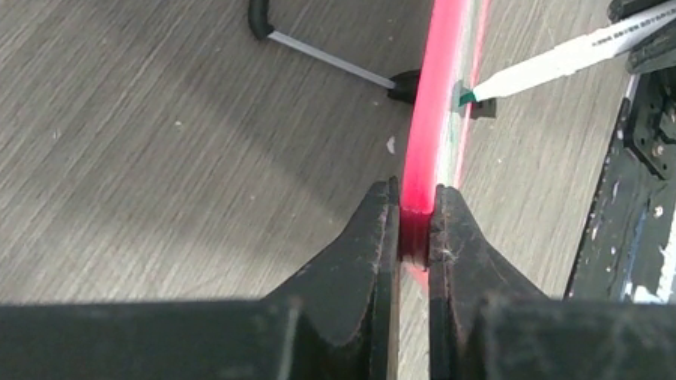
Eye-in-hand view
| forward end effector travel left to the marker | 6.1 cm |
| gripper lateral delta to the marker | 5.2 cm right |
